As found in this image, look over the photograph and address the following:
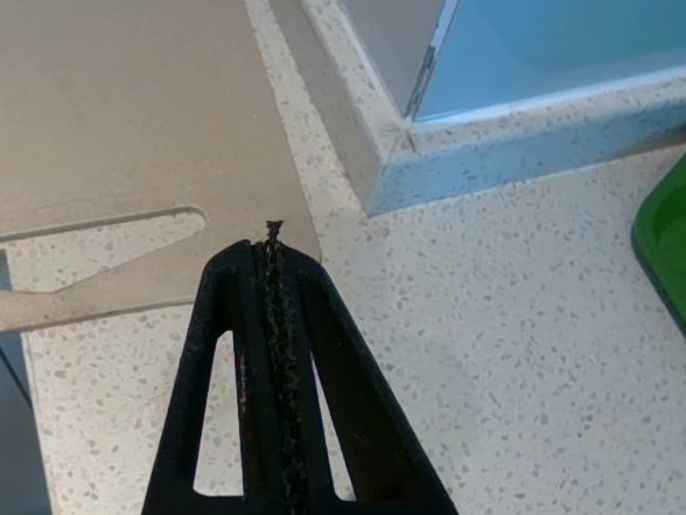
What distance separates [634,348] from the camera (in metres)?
0.367

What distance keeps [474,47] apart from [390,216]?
0.298 feet

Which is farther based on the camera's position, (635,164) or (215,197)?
(635,164)

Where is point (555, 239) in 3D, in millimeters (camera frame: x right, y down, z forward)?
(98, -8, 387)

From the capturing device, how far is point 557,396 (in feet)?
1.135

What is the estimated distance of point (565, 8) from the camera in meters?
0.316

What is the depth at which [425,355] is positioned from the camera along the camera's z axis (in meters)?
0.343

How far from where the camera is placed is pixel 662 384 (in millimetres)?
360

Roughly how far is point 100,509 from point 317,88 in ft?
0.734

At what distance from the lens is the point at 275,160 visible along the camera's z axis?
1.226ft

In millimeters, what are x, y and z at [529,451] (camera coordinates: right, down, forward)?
(75, 81, 330)

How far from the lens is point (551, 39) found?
33.0 centimetres

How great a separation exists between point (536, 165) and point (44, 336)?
24.7 cm

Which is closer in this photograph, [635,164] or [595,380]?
[595,380]

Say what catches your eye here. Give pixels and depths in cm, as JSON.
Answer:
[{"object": "counter", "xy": [491, 432], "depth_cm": 33.1}]

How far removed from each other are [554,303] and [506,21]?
0.429 feet

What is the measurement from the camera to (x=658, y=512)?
328 mm
